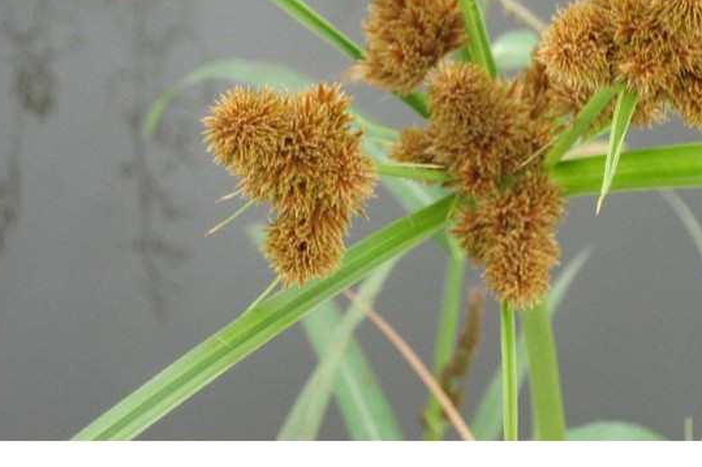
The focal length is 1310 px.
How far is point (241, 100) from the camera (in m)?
0.203
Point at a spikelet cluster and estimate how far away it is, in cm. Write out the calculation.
Pixel: (494, 171)
Edges: (460, 61), (533, 303)
Size in pixels = √((533 − 460)² + (303 − 61)²) = 253 px
True size ≈ 4.5 cm
Depth = focal length × true size ÷ size in pixels = 1310 × 4.5 ÷ 253 = 23.3 cm
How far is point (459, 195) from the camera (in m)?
0.242
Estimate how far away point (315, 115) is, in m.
0.207
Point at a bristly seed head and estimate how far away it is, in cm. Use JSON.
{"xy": [655, 38], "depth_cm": 20.4}
